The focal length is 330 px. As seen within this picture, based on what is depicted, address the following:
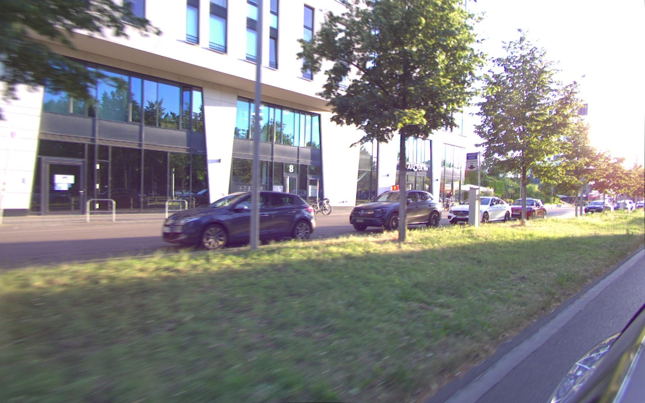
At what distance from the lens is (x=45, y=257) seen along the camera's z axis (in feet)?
22.4

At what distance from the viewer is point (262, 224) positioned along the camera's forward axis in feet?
28.7

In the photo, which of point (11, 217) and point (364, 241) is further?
point (11, 217)

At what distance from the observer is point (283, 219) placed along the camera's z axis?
9110 millimetres

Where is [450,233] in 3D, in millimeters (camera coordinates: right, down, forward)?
(4135, 1081, 10378)

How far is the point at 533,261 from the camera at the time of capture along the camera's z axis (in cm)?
715

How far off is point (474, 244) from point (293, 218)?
489 cm

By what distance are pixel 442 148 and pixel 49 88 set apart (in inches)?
1395

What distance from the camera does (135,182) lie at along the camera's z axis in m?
16.8

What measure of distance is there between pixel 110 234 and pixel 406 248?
8.81 meters

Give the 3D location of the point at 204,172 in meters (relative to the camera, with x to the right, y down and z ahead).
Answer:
(-6.63, -1.43, 19.38)

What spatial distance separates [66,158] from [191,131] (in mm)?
5890

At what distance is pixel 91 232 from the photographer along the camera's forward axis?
1030 cm

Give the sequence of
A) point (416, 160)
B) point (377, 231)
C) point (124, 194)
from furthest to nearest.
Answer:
1. point (416, 160)
2. point (124, 194)
3. point (377, 231)

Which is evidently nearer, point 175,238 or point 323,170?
point 175,238

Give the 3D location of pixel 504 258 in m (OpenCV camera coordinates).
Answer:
(4.04, 1.26, 7.23)

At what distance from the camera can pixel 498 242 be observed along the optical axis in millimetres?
9605

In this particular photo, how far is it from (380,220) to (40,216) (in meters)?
14.1

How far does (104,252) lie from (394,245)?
22.1 feet

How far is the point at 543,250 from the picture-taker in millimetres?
8278

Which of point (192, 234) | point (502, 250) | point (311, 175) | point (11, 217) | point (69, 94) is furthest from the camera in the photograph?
point (311, 175)

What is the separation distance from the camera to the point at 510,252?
8104mm

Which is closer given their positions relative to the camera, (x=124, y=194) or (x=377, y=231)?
(x=377, y=231)
